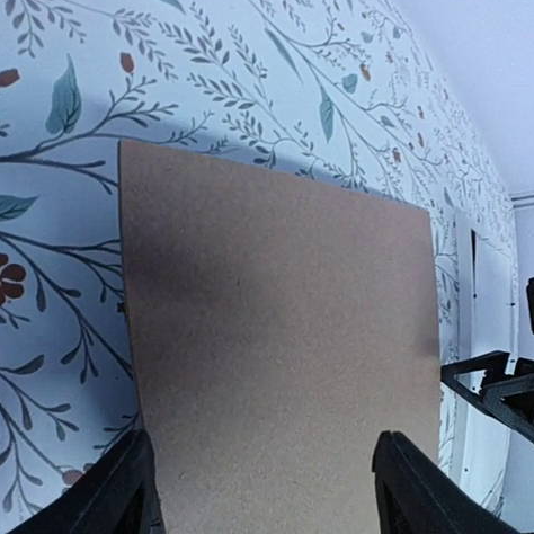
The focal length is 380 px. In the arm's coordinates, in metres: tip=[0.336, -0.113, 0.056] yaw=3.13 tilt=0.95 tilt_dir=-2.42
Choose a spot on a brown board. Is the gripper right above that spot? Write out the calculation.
Brown board: pixel (281, 310)
Going straight down, the gripper lands at: (179, 419)
Offset right in the image ≈ 0.055 m
Offset up in the image ≈ 0.038 m
Image right, in the arm's axes = (cos(yaw), sin(yaw)) = (cos(3.13), sin(3.13)) = (-1.000, 0.012)
Image up, in the arm's axes = (-sin(yaw), cos(yaw)) = (-0.012, -1.000)
Move = offset right × image right + offset up × image up = 0.055 × (-1.000, 0.012) + 0.038 × (-0.012, -1.000) = (-0.055, -0.037) m
Target = tip + move = (0.336, -0.113) + (-0.055, -0.037) = (0.281, -0.150) m
Distance to move = √((-0.055)² + (-0.037)²) = 0.066 m
Lined up (within 0.02 m)? 0.066 ≥ 0.02, so no
